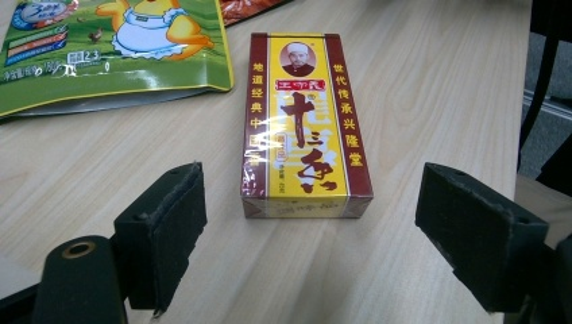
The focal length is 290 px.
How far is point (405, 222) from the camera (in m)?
0.148
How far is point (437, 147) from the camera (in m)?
0.176
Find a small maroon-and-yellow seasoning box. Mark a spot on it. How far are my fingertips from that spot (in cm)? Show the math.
Where the fingertips would meet: pixel (311, 181), depth ≈ 11.4 cm
Small maroon-and-yellow seasoning box: pixel (304, 165), depth ≈ 13.5 cm
Forward = object depth - fingertip depth = 13.5 - 11.4 = 2.1 cm
Right of the fingertips ≈ -0.1 cm
Down from the fingertips ≈ -0.6 cm
Total distance = sqrt(forward^2 + right^2 + down^2) = sqrt(2.1^2 + (-0.1)^2 + (-0.6)^2) = 2.2 cm
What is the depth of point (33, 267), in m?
0.127
